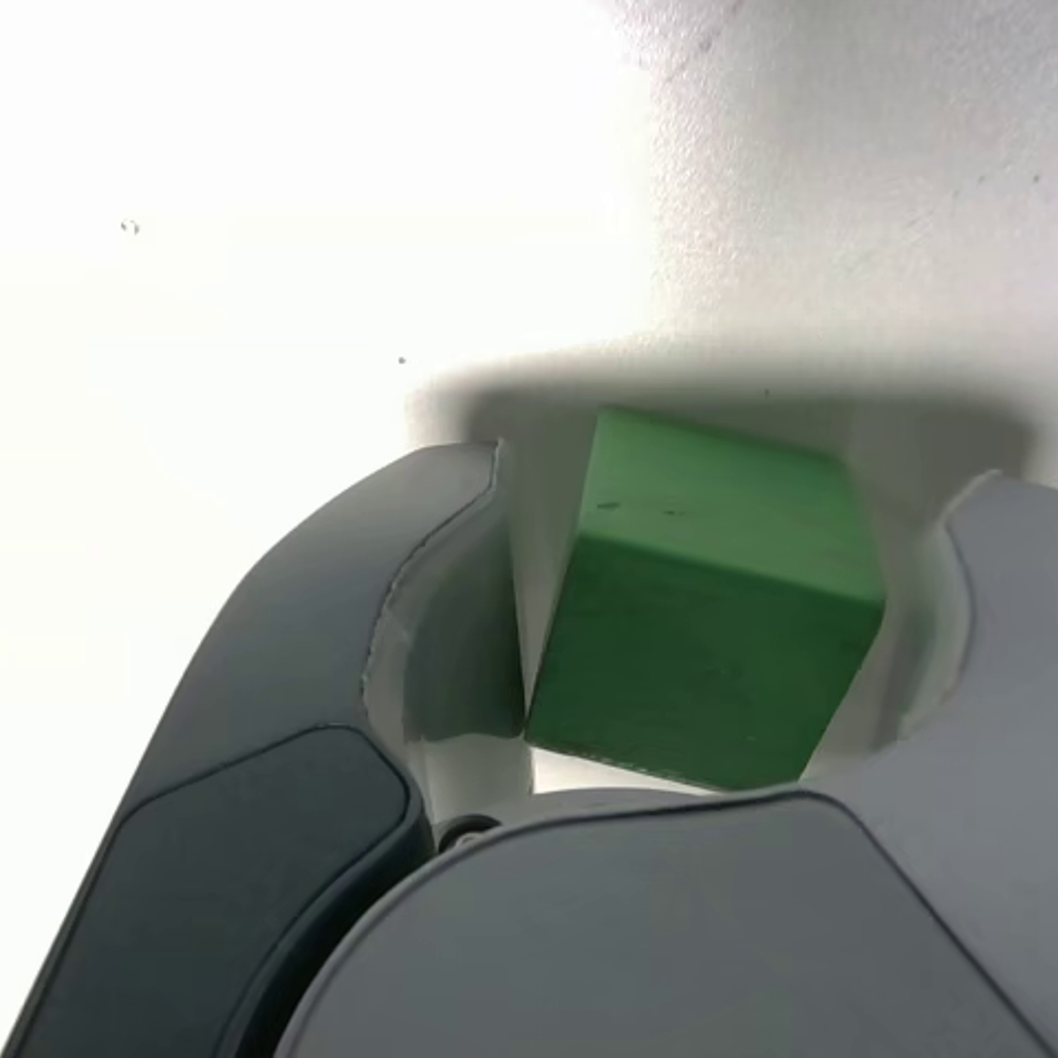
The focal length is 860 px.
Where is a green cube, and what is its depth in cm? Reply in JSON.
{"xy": [704, 598], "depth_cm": 10.7}
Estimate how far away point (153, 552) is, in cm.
17.2
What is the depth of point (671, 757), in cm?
11.8
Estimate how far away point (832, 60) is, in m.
0.109
